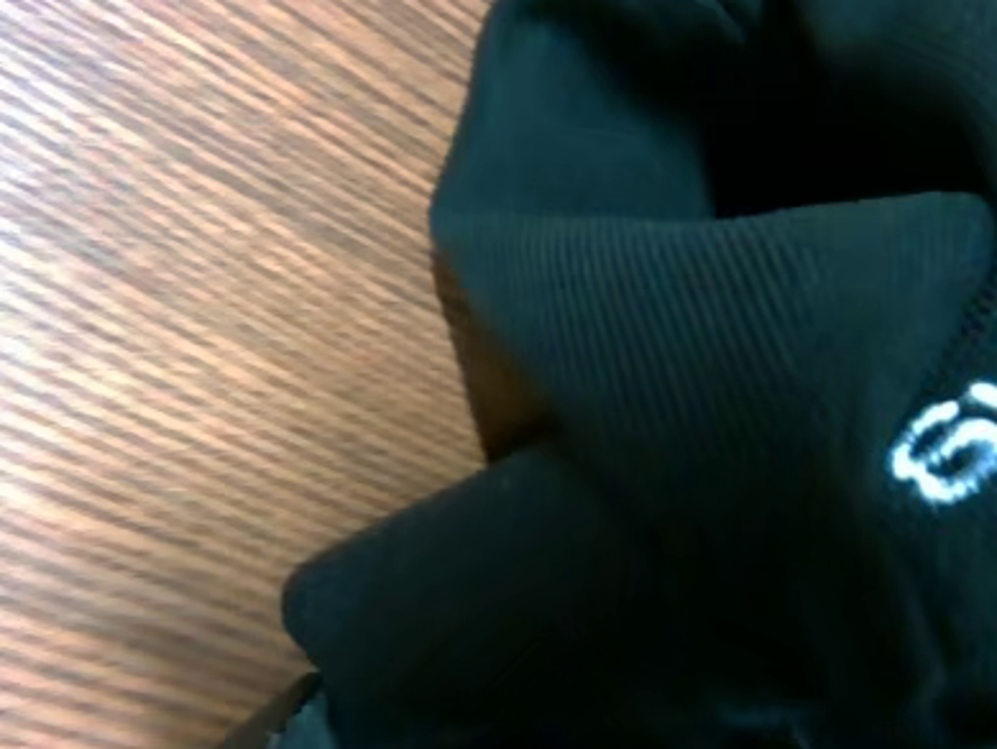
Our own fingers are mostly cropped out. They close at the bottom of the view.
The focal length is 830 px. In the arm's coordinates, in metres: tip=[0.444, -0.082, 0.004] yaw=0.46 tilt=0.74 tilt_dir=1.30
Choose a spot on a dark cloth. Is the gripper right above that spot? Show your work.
Dark cloth: pixel (788, 239)
Where the gripper would land: (546, 716)
Gap right in the image ≈ 0.013 m
Gap up in the image ≈ 0.051 m
Image right, in the arm's axes = (cos(yaw), sin(yaw)) = (cos(0.46), sin(0.46)) = (0.896, 0.444)
Image up, in the arm's axes = (-sin(yaw), cos(yaw)) = (-0.444, 0.896)
Move = gap right × image right + gap up × image up = 0.013 × (0.896, 0.444) + 0.051 × (-0.444, 0.896) = (-0.011, 0.051) m
Target = tip + move = (0.444, -0.082) + (-0.011, 0.051) = (0.433, -0.031) m
Distance to move = √((-0.011)² + 0.051²) = 0.052 m
Lined up (within 0.02 m)? 0.052 ≥ 0.02, so no
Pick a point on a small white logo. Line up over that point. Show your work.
Small white logo: pixel (952, 448)
Where the gripper would land: (546, 716)
Gap right in the image ≈ 0.024 m
Gap up in the image ≈ 0.030 m
Image right, in the arm's axes = (cos(yaw), sin(yaw)) = (cos(0.46), sin(0.46)) = (0.896, 0.444)
Image up, in the arm's axes = (-sin(yaw), cos(yaw)) = (-0.444, 0.896)
Move = gap right × image right + gap up × image up = 0.024 × (0.896, 0.444) + 0.030 × (-0.444, 0.896) = (0.008, 0.038) m
Target = tip + move = (0.444, -0.082) + (0.008, 0.038) = (0.452, -0.044) m
Distance to move = √(0.008² + 0.038²) = 0.039 m
Lined up before the move (within 0.02 m)? 0.039 ≥ 0.02, so no
